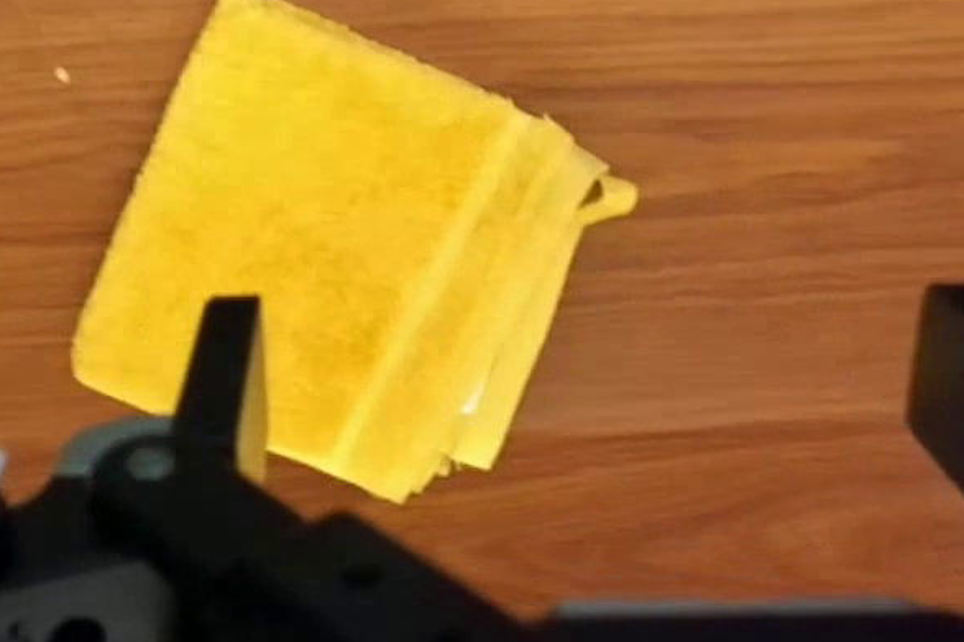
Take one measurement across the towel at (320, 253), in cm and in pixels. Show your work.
Physical span ≈ 18.1 cm
Edges: (138, 172), (541, 352)
Apparent span = sqrt((541 - 138)^2 + (352 - 172)^2) = 441 px
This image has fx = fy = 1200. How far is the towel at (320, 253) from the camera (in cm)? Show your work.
Depth = focal length * physical span / apparent span = 1200 * 18.1 / 441 = 49.3 cm
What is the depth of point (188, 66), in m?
0.478
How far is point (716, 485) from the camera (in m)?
0.544
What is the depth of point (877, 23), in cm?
48.7
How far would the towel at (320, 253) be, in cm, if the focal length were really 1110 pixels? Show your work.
Depth = focal length * physical span / apparent span = 1110 * 18.1 / 441 = 45.6 cm
